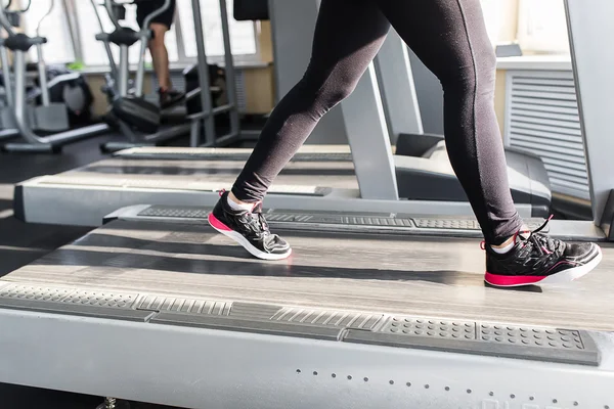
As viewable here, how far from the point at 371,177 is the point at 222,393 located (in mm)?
1023

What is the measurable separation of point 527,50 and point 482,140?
2.48 m

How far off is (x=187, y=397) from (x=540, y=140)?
7.12 feet

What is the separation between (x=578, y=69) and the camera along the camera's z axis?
1.50 meters

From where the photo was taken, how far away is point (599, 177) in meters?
1.55

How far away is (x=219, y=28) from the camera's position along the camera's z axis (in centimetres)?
620

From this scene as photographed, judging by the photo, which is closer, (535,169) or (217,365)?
(217,365)

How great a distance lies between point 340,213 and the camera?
73.5 inches

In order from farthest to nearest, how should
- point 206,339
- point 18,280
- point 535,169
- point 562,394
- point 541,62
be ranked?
1. point 541,62
2. point 535,169
3. point 18,280
4. point 206,339
5. point 562,394

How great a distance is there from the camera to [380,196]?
1.96 m

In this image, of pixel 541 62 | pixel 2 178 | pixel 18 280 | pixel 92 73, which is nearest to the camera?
pixel 18 280

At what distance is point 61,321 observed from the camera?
117 centimetres

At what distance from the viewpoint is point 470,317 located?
1.11m

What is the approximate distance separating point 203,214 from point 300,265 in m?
0.56

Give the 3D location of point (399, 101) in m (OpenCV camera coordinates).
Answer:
(0.44, -0.48, 2.74)

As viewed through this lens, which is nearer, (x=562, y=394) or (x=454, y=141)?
(x=562, y=394)

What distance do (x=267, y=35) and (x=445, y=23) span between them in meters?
5.07

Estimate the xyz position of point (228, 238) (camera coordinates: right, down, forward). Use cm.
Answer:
(-23, 10, 169)

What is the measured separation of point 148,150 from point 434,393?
2.42 metres

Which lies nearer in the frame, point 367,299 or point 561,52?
point 367,299

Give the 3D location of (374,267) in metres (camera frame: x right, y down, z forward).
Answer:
(0.16, 0.15, 1.41)

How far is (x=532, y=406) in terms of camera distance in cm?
94

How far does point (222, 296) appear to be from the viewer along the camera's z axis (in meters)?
1.27
